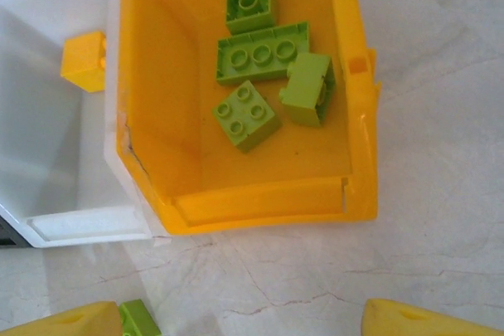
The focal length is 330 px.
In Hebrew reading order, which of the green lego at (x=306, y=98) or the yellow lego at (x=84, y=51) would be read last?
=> the yellow lego
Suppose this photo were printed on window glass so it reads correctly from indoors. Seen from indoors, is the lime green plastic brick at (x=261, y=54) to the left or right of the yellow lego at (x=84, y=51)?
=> right
